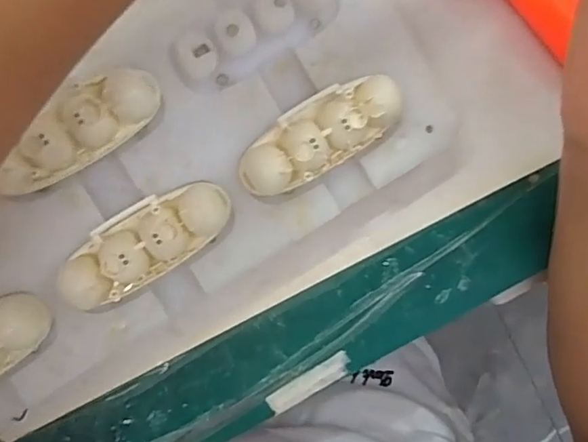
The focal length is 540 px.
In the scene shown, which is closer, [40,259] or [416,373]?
[40,259]

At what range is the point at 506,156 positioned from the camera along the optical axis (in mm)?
226

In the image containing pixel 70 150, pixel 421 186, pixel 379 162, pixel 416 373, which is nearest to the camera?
pixel 70 150

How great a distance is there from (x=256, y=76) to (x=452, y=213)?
0.326ft

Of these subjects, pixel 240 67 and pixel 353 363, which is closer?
pixel 240 67

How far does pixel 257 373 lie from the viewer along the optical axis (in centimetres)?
22.3

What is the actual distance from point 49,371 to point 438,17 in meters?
0.201

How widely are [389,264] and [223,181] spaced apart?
0.080 meters

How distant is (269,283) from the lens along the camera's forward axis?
0.222m

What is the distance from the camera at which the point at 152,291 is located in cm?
19.8

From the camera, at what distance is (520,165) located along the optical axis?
0.748 ft

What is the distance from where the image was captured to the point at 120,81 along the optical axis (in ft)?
0.589

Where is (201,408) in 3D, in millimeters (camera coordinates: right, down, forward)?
(-38, 77, 222)

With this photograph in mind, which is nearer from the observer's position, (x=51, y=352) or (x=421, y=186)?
(x=51, y=352)

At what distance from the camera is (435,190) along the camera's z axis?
0.226 m

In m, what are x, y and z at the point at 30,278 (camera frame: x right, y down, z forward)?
(-0.093, 0.020, 0.191)

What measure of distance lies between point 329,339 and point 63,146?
5.00 inches

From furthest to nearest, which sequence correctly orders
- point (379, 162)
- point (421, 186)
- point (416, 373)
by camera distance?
point (416, 373) → point (421, 186) → point (379, 162)

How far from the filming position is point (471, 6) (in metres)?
0.220

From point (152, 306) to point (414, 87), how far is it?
0.418 ft

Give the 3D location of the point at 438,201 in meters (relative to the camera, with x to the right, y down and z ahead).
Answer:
(0.061, -0.008, 0.227)

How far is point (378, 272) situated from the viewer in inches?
8.99

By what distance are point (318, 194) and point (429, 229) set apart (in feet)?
0.185
